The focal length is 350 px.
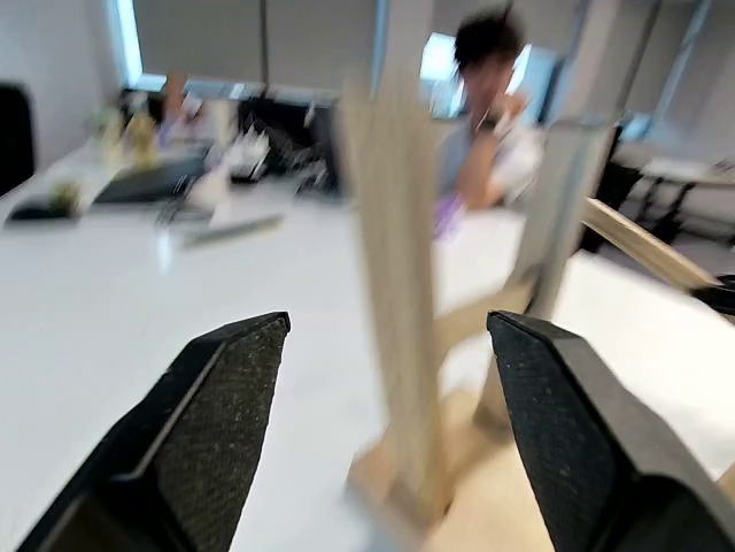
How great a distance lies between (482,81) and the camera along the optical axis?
888mm

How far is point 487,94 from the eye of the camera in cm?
90.0

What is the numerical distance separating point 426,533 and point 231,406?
0.199 metres

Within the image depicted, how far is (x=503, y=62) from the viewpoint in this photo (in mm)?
875

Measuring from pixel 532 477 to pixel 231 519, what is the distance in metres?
0.062

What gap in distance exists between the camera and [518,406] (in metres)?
0.080

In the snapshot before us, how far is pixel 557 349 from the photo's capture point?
6.6cm

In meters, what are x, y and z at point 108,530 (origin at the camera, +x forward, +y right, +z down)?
(0.047, -0.036, 0.032)

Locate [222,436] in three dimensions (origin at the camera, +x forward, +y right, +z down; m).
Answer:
(0.065, -0.029, 0.026)

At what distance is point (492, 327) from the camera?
100 mm

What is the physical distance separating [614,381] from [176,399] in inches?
2.90

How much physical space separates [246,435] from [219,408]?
0.045 ft

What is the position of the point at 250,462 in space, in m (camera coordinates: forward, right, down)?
(0.077, -0.028, 0.036)

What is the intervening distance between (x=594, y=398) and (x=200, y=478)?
0.217 ft

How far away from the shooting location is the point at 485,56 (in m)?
0.870

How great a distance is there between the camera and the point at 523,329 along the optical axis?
79 millimetres

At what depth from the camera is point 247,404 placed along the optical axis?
0.076 metres

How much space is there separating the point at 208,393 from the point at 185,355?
0.034ft
